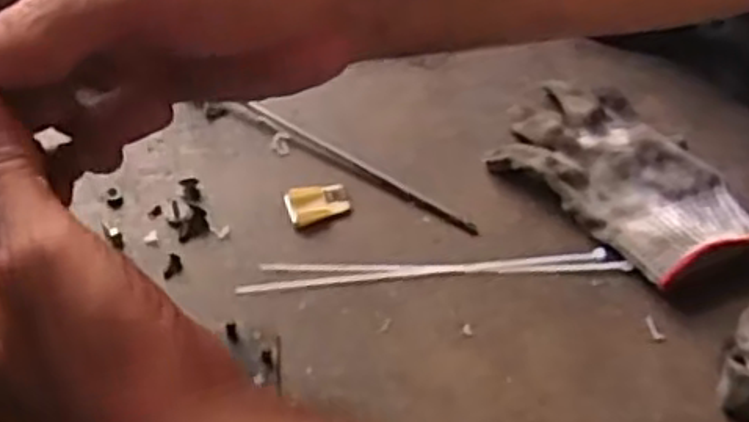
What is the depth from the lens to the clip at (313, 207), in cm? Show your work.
Edge pixels: (287, 214), (347, 193)
True size across the view ≈ 4.4 cm
Size in the image = √((347 − 287)² + (214 − 193)²) = 64 px
Focal length ≈ 940 px
Depth = focal length × true size ÷ size in the image = 940 × 4.4 ÷ 64 = 64.6 cm
